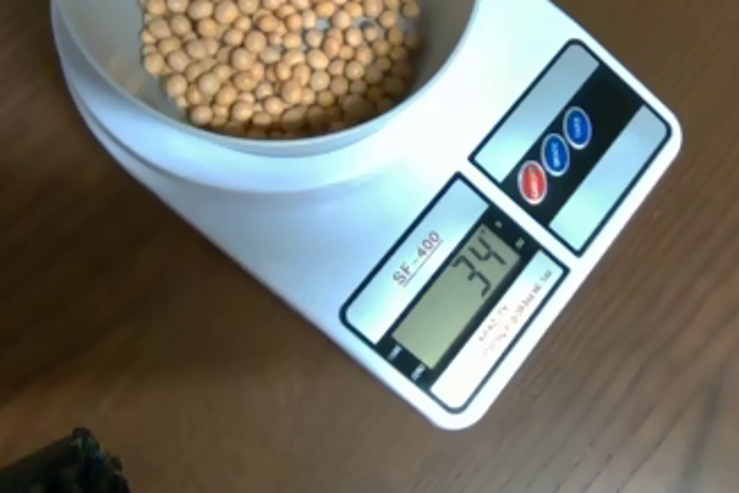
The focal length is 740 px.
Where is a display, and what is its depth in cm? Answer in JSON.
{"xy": [482, 263], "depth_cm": 26.5}
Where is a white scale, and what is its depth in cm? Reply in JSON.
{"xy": [437, 243], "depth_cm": 26.2}
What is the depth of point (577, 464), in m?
0.272
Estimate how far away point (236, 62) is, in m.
0.232
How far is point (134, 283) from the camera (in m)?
0.260
